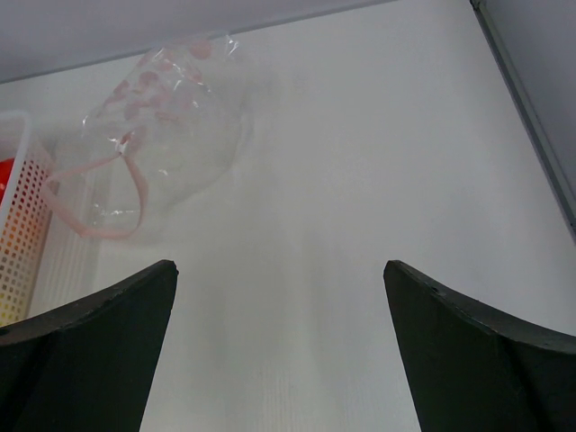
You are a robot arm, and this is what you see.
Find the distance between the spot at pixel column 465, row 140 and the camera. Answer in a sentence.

The depth of the spot at pixel column 465, row 140 is 46.5 centimeters.

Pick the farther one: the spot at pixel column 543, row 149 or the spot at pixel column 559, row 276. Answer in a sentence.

When the spot at pixel column 543, row 149 and the spot at pixel column 559, row 276 are compared by camera distance, the farther is the spot at pixel column 543, row 149.

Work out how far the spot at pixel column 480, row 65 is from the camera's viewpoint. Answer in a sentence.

From the viewpoint of this photo, the spot at pixel column 480, row 65 is 51.1 centimeters away.

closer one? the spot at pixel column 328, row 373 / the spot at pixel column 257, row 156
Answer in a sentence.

Weighing the spot at pixel column 328, row 373 against the spot at pixel column 257, row 156 for camera distance, the nearer is the spot at pixel column 328, row 373.

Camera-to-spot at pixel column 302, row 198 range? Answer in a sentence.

The distance between the camera and the spot at pixel column 302, row 198 comes out to 47.4 centimeters.

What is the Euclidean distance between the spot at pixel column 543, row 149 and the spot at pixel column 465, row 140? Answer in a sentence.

Between the spot at pixel column 543, row 149 and the spot at pixel column 465, row 140, the distance is 9.3 centimeters.

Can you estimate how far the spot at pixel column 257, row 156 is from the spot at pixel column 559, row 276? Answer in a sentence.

The spot at pixel column 559, row 276 and the spot at pixel column 257, row 156 sit about 39.7 centimeters from each other.

